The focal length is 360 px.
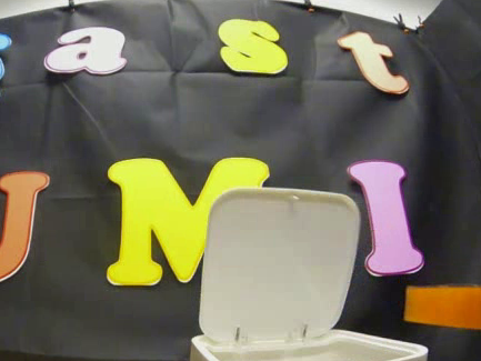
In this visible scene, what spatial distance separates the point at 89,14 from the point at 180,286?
878 millimetres

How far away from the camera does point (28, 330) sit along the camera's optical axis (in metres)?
0.506

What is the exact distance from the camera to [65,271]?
57.8cm

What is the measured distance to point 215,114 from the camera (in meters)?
0.786

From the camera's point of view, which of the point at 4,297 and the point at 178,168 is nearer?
the point at 4,297

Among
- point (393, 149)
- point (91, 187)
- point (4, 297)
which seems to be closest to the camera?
point (4, 297)

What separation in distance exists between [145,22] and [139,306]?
0.826m

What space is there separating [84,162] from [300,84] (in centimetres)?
55.8

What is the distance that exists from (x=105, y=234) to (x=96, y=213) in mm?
50

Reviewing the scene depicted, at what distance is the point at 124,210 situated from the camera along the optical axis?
656mm

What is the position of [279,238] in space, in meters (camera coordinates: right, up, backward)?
(0.044, -0.068, -0.384)

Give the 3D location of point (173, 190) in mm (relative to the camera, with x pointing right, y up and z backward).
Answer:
(-131, -22, -694)

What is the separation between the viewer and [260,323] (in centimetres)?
37.0

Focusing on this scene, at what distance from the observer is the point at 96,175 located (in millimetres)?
677

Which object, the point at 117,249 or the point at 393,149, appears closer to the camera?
the point at 117,249

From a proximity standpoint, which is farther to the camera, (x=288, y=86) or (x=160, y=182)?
(x=288, y=86)

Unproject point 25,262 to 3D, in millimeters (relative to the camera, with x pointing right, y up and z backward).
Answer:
(-407, -169, -567)

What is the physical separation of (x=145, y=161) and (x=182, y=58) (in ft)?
1.122

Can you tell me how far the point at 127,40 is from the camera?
2.782 feet

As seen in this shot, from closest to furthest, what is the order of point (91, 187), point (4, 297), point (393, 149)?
point (4, 297) → point (91, 187) → point (393, 149)

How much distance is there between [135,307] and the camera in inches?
22.76

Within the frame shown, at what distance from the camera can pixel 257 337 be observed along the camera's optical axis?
1.201 feet

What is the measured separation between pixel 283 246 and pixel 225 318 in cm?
11.0
